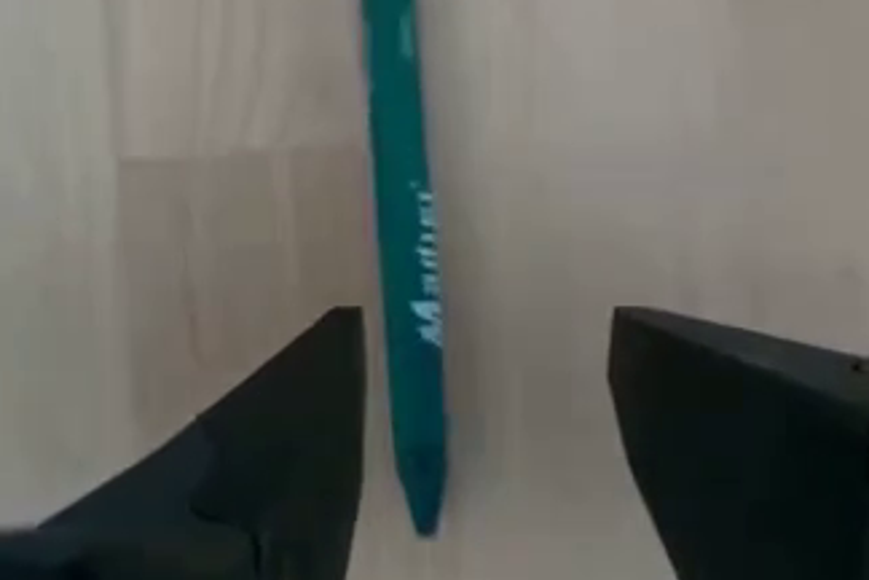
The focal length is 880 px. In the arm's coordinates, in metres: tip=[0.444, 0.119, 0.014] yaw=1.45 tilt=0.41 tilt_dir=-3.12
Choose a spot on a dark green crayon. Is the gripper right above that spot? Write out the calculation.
Dark green crayon: pixel (406, 224)
Where the gripper would land: (473, 338)
Offset right in the picture ≈ -0.010 m
Offset up in the picture ≈ 0.017 m
Picture right, in the arm's axes = (cos(yaw), sin(yaw)) = (cos(1.45), sin(1.45)) = (0.121, 0.993)
Picture up, in the arm's axes = (-sin(yaw), cos(yaw)) = (-0.993, 0.121)
Move = offset right × picture right + offset up × picture up = -0.010 × (0.121, 0.993) + 0.017 × (-0.993, 0.121) = (-0.018, -0.008) m
Target = tip + move = (0.444, 0.119) + (-0.018, -0.008) = (0.426, 0.111) m
Distance to move = √((-0.018)² + (-0.008)²) = 0.01970 m
Lined up (within 0.02 m)? 0.01970 < 0.02, so yes
